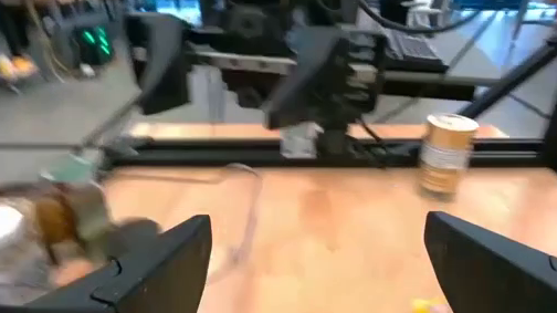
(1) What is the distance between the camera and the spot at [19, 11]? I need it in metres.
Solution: 3.564 metres
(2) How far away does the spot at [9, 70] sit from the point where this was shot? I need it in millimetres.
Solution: 3486 millimetres
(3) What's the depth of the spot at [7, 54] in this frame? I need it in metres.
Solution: 3.603 metres
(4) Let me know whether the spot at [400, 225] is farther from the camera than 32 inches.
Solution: Nope
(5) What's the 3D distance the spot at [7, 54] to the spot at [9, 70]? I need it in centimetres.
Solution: 24.2 centimetres
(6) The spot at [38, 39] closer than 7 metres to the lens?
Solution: Yep
